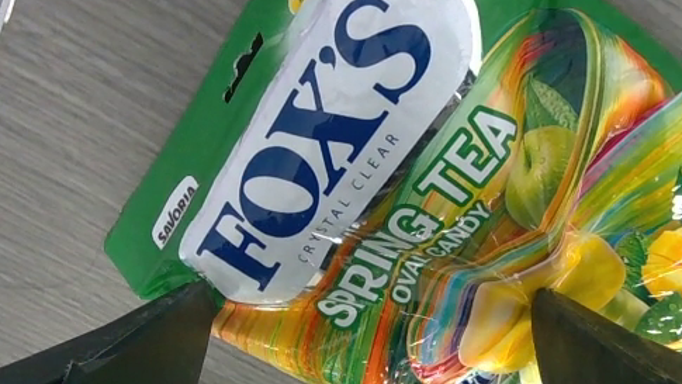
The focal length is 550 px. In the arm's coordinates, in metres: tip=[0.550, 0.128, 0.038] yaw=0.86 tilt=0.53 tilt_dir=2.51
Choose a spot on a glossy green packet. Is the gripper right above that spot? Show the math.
Glossy green packet: pixel (407, 41)
Going straight down, the gripper lands at: (368, 297)
Error right in the image ≈ 0.008 m
Error up in the image ≈ 0.065 m
Image right, in the arm's axes = (cos(yaw), sin(yaw)) = (cos(0.86), sin(0.86)) = (0.652, 0.758)
Image up, in the arm's axes = (-sin(yaw), cos(yaw)) = (-0.758, 0.652)
Move = error right × image right + error up × image up = 0.008 × (0.652, 0.758) + 0.065 × (-0.758, 0.652) = (-0.044, 0.048) m
New position = tip + move = (0.550, 0.128) + (-0.044, 0.048) = (0.506, 0.176) m
Length of the move = √((-0.044)² + 0.048²) = 0.065 m
Lined up (within 0.02 m)? 0.065 ≥ 0.02, so no
